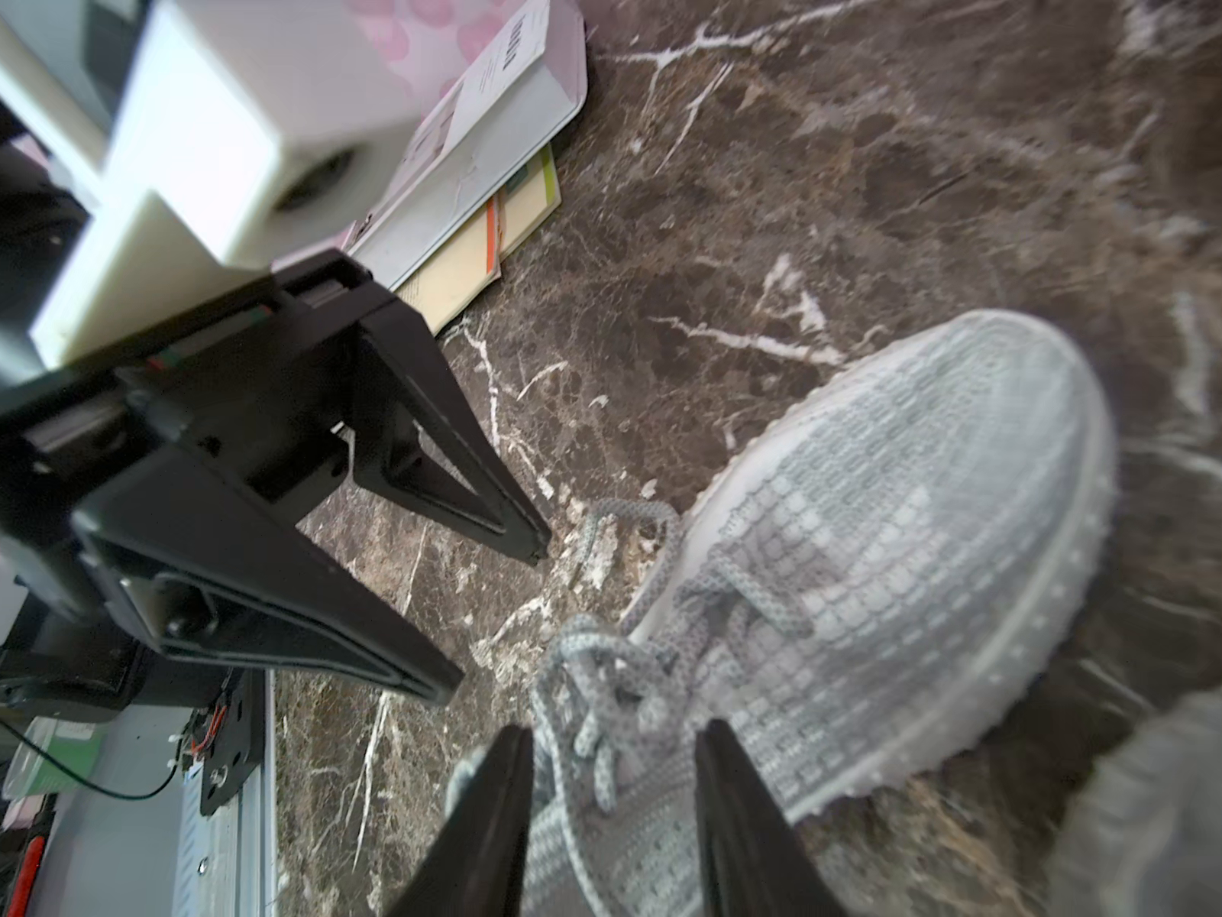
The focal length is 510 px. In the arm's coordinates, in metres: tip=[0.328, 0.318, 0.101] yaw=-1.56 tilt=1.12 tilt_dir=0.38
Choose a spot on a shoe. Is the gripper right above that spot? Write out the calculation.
Shoe: at (851, 609)
Spot straight below the gripper: (786, 767)
Error right in the picture ≈ 0.038 m
Error up in the picture ≈ 0.030 m
Picture right, in the arm's axes = (cos(yaw), sin(yaw)) = (cos(-1.56), sin(-1.56)) = (0.011, -1.000)
Picture up, in the arm's axes = (-sin(yaw), cos(yaw)) = (1.000, 0.011)
Move = error right · picture right + error up · picture up = 0.038 · (0.011, -1.000) + 0.030 · (1.000, 0.011) = (0.030, -0.038) m
Target = tip + move = (0.328, 0.318) + (0.030, -0.038) = (0.358, 0.280) m
Length of the move = √(0.030² + (-0.038)²) = 0.048 m
Lined up (within 0.02 m)? 0.048 ≥ 0.02, so no
